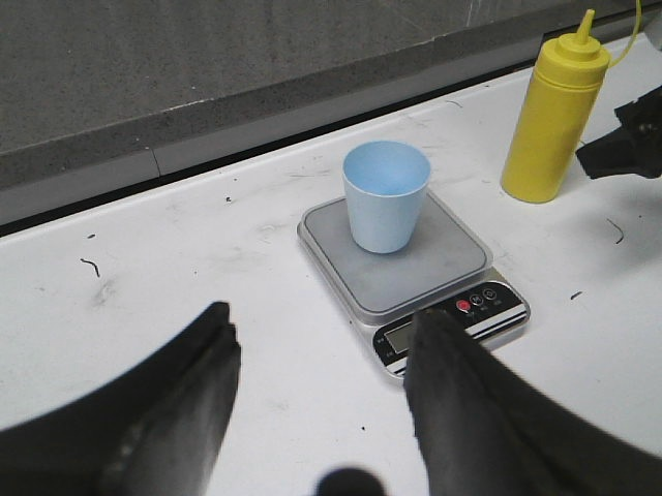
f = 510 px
**How far does the surface at 65,246 lie from the point of view of this shot? A rough figure will do. Don't use digits.**
Fifty-three centimetres

**Could you estimate how far the surface at 621,388 is from the camera? A rough figure will do. Don't use digits.**
Forty-one centimetres

**what is distance of the surface at 74,324 to the camera
A rough figure will do. Don't use digits.**
Forty-six centimetres

